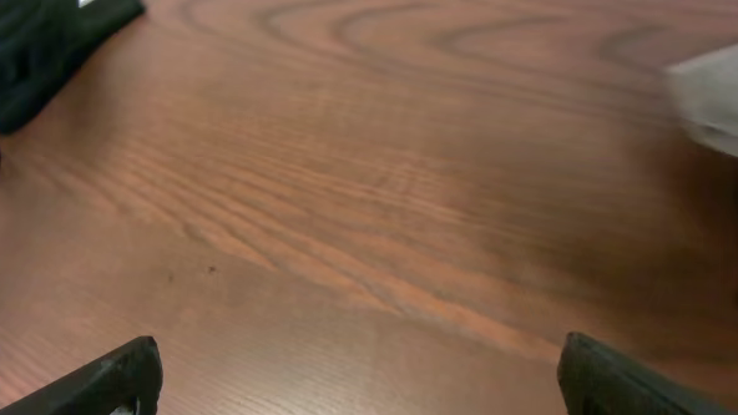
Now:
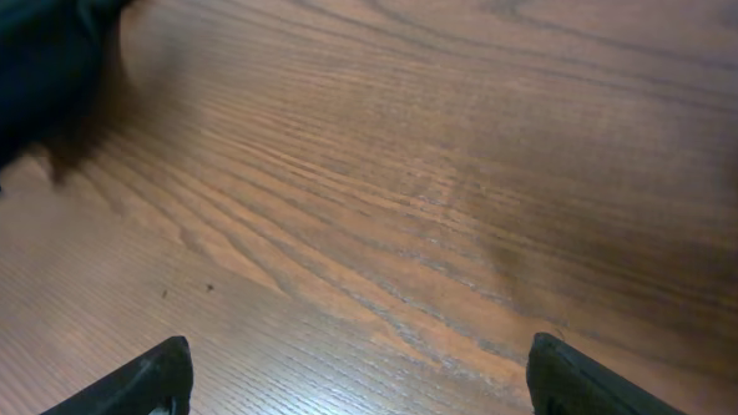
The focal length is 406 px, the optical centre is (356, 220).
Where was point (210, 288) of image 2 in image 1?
[212, 270]
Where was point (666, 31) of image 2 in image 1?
[558, 61]
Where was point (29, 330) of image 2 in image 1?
[43, 320]
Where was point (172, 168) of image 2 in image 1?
[174, 174]
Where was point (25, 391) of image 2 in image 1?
[43, 373]
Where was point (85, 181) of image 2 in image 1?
[90, 188]
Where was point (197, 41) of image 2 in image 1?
[189, 67]
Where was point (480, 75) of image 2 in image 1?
[426, 93]
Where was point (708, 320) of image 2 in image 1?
[591, 264]
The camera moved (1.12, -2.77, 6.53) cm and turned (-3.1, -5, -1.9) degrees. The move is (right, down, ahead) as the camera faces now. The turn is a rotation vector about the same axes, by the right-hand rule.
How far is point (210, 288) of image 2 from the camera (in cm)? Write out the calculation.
Same point in image 1: (212, 270)
Lens distortion: small
Without the rotation = (212, 270) rotated by (3.1, 5, 1.9) degrees = (250, 243)
Shift in y = 243 - 288 = -45 px
Pixels from centre = 243 - 220 = 23 px
Depth = (focal length * move down - pixels from centre * move ahead) / shift = (406 * (-2.77) - 23 * 6.53) / (-45) = (-1124.62 - 150.19) / (-45) = -1274.81 / (-45) = 28.3 cm
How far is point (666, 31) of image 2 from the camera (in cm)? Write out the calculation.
Same point in image 1: (558, 61)
Lens distortion: small
Without the rotation = (558, 61) rotated by (3.1, 5, 1.9) degrees = (616, 34)
Shift in x = 616 - 666 = -50 px
Pixels from centre = 616 - 356 = 260 px
Depth = (focal length * move right - pixels from centre * move ahead) / shift = (406 * 1.12 - 260 * 6.53) / (-50) = (454.72 - 1697.8) / (-50) = -1243.08 / (-50) = 24.9 cm
